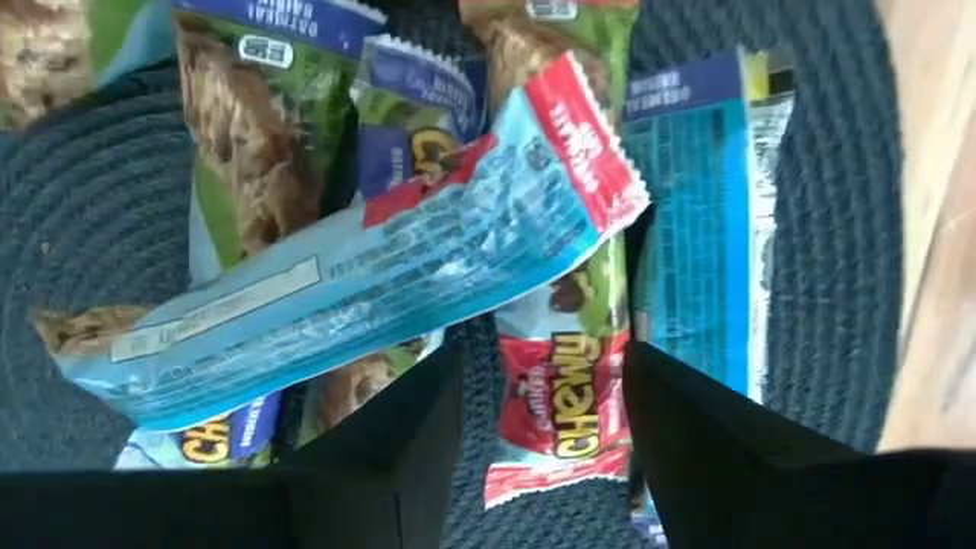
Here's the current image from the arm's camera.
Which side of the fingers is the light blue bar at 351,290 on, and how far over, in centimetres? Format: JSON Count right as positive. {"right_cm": -3.6}
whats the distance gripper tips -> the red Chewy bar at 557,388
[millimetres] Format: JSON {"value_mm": 7}
